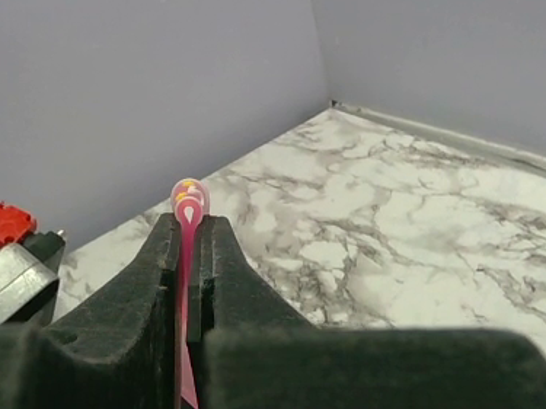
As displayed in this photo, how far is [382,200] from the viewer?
707mm

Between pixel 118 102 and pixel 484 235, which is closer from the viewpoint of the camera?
pixel 484 235

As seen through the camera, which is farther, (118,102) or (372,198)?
(118,102)

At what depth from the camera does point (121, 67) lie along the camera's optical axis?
2.455 ft

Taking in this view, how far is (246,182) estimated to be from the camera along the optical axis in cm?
80.7

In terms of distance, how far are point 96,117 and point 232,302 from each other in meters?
0.713

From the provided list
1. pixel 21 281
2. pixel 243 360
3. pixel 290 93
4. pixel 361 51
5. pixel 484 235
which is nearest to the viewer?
pixel 243 360

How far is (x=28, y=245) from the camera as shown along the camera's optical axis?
0.673 ft

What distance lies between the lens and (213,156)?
0.890 metres

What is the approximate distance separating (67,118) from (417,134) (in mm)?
483

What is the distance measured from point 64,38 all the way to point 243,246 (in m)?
0.343

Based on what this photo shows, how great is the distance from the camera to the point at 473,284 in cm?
56.9

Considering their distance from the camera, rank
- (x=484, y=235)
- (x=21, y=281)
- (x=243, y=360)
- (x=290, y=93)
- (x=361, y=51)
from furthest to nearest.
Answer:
(x=290, y=93) > (x=361, y=51) > (x=484, y=235) > (x=21, y=281) > (x=243, y=360)

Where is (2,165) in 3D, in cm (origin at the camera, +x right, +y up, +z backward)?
(-34.3, 4.9, -69.5)

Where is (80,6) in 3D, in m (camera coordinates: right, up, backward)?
(-0.242, 0.249, -0.686)

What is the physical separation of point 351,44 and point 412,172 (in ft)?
0.847

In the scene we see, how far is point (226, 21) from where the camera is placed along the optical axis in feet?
2.694

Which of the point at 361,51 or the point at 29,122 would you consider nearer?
the point at 29,122

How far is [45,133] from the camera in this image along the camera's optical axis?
28.17 inches

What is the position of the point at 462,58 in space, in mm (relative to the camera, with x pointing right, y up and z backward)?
(240, 186, -740)

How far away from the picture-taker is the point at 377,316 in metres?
0.559

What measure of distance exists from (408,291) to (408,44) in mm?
381

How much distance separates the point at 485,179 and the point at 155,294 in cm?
66.5
